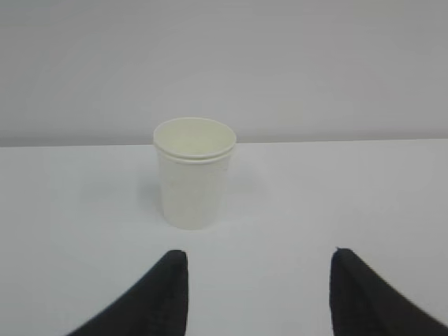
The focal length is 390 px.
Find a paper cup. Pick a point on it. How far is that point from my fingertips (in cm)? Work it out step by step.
Where the fingertips would meet: at (259, 278), depth ≈ 12.0 cm
Paper cup: at (195, 173), depth ≈ 31.6 cm
Forward = object depth - fingertip depth = 31.6 - 12.0 = 19.6 cm
Right of the fingertips ≈ -4.9 cm
Down from the fingertips ≈ -3.4 cm
Straight-line distance = sqrt(forward^2 + right^2 + down^2) = sqrt(19.6^2 + (-4.9)^2 + (-3.4)^2) = 20.5 cm
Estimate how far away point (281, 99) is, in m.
0.525
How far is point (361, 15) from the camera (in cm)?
47.3
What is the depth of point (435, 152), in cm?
56.2
